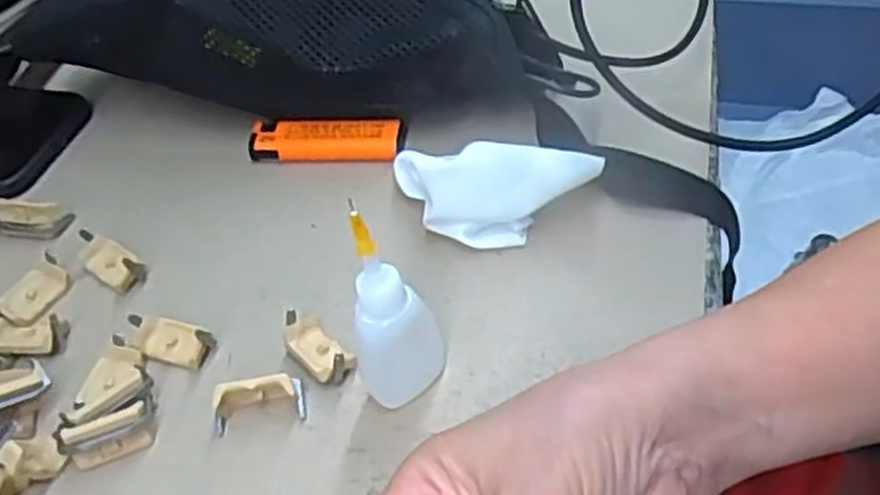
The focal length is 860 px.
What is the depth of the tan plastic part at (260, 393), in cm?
34.3
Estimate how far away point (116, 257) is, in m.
0.40
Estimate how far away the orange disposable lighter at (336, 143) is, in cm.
46.3
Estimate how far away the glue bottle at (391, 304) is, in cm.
32.2
